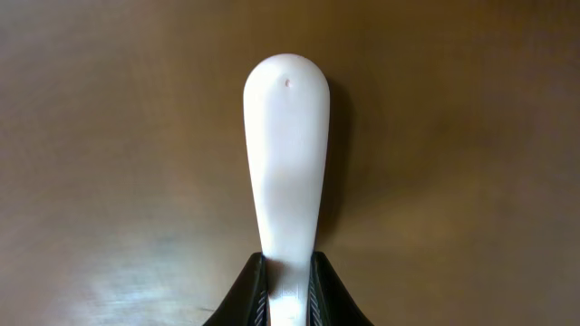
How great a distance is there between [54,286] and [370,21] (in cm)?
13.8

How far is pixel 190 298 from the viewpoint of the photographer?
0.11 metres

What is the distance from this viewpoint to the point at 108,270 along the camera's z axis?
0.337 feet

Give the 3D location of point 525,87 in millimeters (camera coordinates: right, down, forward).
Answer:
(83, -27, 103)

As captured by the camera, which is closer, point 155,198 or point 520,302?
point 155,198

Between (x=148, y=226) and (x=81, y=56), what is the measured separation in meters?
0.06

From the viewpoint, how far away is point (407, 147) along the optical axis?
0.10m

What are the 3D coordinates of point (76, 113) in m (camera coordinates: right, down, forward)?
(-0.062, -0.015, 0.085)

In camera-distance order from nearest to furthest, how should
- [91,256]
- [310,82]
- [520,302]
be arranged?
[310,82] < [91,256] < [520,302]

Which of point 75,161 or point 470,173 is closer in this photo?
point 75,161

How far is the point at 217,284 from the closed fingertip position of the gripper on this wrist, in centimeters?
3.4

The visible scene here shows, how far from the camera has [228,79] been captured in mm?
89

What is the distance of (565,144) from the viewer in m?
0.11

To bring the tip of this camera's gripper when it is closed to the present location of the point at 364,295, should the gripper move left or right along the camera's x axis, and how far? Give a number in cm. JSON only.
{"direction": "right", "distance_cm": 3.3}

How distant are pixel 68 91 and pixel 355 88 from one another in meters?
0.09

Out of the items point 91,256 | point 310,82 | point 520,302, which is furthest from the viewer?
point 520,302

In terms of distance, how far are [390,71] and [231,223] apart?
2.91 inches

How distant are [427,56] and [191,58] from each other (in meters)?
0.07

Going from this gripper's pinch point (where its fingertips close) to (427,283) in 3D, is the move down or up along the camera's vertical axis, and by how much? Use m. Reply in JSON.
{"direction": "down", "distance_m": 0.019}

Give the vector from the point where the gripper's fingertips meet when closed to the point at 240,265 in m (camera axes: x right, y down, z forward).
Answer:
(-0.018, 0.004, 0.015)

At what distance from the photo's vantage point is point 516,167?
11.4 centimetres

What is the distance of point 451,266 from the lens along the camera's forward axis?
126 mm

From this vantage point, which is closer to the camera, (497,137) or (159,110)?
(159,110)

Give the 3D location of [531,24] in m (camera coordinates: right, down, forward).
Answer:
(0.080, -0.046, 0.097)

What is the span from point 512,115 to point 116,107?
0.13m

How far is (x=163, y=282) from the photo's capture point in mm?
108

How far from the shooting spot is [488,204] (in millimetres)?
118
